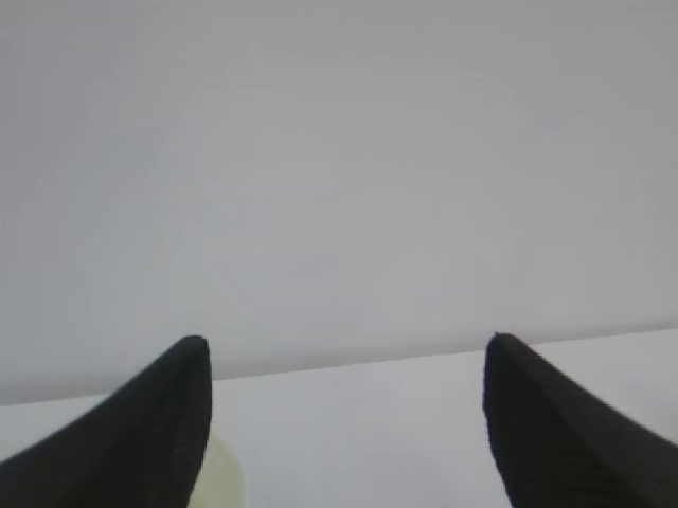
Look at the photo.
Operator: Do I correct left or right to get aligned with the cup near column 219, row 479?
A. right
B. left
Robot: B
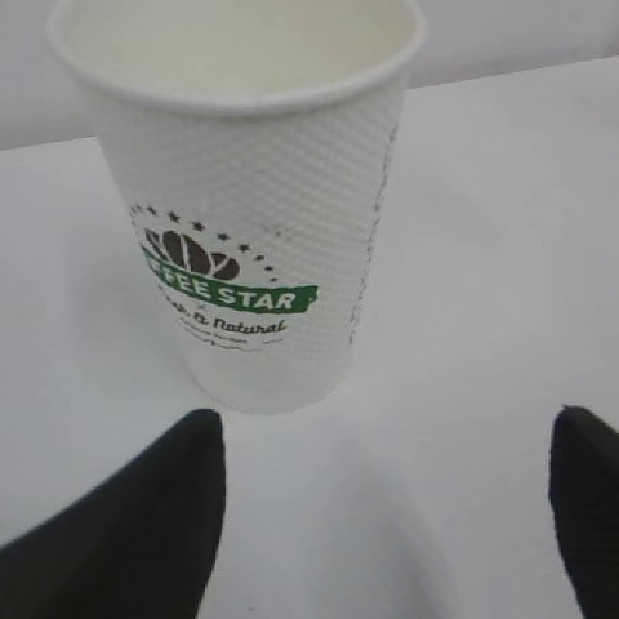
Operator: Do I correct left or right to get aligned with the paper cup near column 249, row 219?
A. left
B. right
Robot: A
